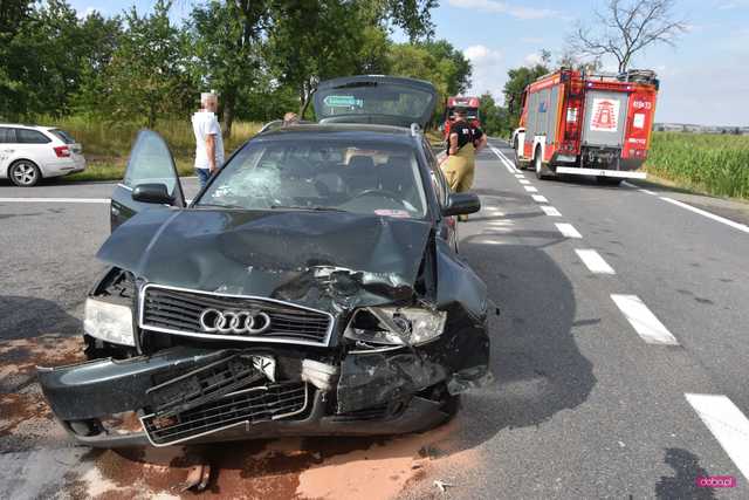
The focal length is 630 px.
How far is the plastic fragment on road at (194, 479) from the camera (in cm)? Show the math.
Opposite edges: (180, 485), (208, 485)
Physical size ≈ 12.0 cm
Apparent size = 208 - 180 = 28 px
Depth = focal length · physical size / apparent size = 630 · 12.0 / 28 = 270.0 cm
